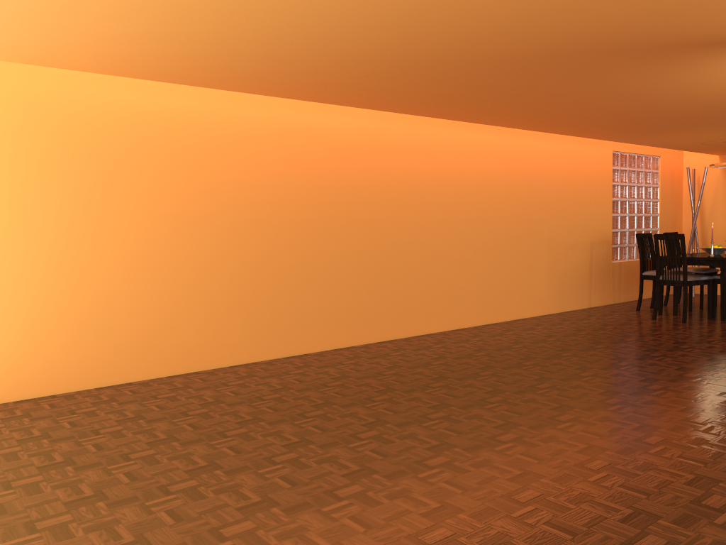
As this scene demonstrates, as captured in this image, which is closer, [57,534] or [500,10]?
[57,534]

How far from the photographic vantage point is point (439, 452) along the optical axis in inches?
98.7

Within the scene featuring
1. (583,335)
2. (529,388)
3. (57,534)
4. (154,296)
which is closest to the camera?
(57,534)

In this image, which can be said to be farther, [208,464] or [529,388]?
[529,388]

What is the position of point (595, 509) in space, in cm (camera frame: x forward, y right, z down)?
(198, 73, 74)

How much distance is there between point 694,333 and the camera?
5117 millimetres

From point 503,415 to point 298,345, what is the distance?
1.93 metres

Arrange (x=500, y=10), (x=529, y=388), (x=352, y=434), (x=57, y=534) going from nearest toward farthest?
(x=57, y=534) < (x=500, y=10) < (x=352, y=434) < (x=529, y=388)

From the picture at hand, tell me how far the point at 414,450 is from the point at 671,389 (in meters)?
1.68

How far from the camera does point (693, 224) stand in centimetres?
767

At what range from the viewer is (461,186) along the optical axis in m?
5.52

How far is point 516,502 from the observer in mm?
2035

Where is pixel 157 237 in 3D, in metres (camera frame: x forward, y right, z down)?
(3.86, -1.27, -0.22)

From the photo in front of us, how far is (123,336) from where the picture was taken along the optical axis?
3.76m

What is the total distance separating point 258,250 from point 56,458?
6.76 ft

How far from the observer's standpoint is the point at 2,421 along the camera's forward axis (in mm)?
3040

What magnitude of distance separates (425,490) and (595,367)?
219 cm

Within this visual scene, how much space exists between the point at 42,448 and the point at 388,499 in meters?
1.55

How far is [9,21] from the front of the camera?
7.92ft

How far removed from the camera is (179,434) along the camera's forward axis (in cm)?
279

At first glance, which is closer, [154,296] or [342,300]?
[154,296]

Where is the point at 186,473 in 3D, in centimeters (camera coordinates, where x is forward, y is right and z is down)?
(234, -66, 75)

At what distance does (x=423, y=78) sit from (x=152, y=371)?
2.38m
